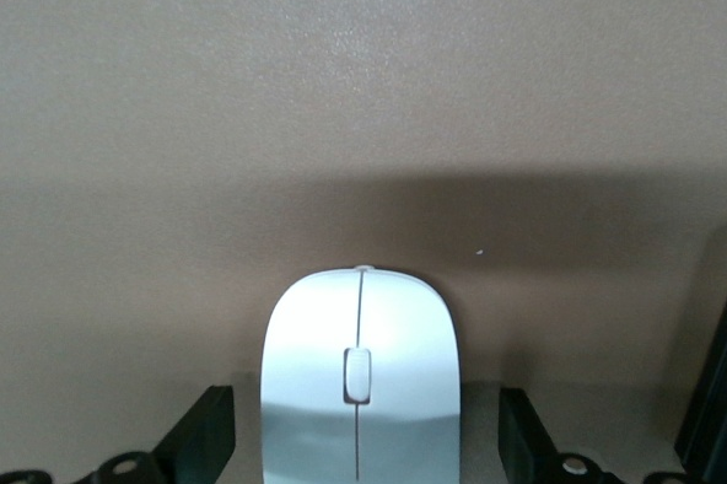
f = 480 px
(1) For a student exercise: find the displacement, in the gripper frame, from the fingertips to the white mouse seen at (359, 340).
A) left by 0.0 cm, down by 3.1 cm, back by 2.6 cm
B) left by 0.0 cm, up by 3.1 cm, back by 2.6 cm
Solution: B) left by 0.0 cm, up by 3.1 cm, back by 2.6 cm
